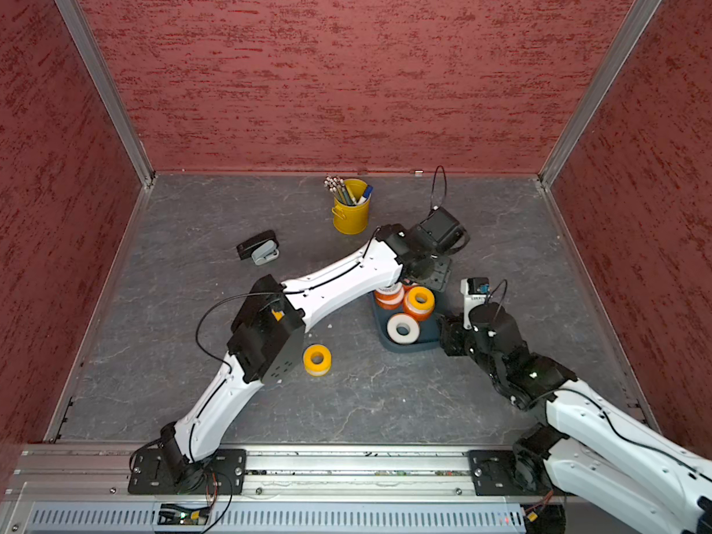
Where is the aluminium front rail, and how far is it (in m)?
(418, 470), 0.768 m
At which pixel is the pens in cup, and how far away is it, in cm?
(336, 184), 97.9 cm
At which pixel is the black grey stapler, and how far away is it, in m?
(263, 249), 1.019 m
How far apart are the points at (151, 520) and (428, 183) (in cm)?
99.8
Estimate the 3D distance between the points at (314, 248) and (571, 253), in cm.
68.2
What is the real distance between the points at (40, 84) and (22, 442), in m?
0.676
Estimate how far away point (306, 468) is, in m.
0.768
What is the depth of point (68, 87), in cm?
90.6
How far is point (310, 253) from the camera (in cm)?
106.1
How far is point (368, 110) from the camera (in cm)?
109.7
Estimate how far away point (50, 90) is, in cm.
84.6
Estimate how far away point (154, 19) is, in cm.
91.2
